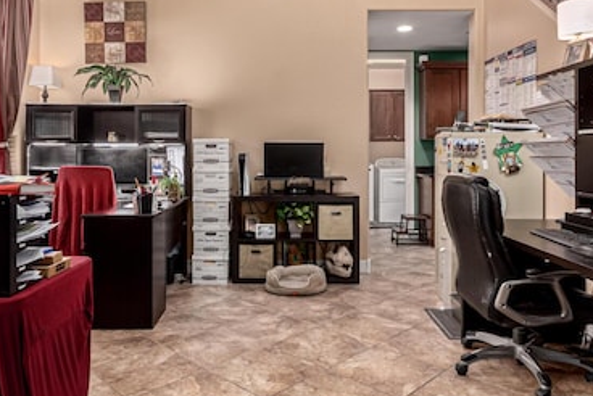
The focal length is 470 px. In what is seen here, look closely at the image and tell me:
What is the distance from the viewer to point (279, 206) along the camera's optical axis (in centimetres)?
508

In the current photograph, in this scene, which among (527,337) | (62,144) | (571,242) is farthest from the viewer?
(62,144)

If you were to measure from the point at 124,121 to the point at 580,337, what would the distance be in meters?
4.38

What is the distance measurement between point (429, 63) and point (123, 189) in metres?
4.80

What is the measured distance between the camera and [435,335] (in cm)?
357

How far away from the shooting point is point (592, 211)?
2690 millimetres

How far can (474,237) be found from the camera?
2653 millimetres

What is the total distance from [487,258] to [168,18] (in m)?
4.19

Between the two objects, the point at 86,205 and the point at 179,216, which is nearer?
the point at 86,205

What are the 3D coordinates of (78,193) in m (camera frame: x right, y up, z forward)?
(-1.71, 0.04, 3.56)

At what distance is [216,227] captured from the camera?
4819mm

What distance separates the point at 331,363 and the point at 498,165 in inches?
74.7

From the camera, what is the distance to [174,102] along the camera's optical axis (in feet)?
16.7

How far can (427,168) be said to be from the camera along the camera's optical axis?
7430mm

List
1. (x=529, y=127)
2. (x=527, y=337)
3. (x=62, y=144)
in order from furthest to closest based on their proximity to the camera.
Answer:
(x=62, y=144) > (x=529, y=127) > (x=527, y=337)

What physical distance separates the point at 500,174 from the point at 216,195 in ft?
8.64

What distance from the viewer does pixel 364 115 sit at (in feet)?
17.2

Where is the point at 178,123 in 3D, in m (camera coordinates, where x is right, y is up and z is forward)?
(-1.24, 0.80, 4.74)

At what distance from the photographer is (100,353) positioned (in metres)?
3.12

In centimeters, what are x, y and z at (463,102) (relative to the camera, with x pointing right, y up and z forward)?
(250, 148, 709)

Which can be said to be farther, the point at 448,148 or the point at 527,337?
the point at 448,148

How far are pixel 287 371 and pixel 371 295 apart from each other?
1753 millimetres

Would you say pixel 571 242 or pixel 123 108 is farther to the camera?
pixel 123 108
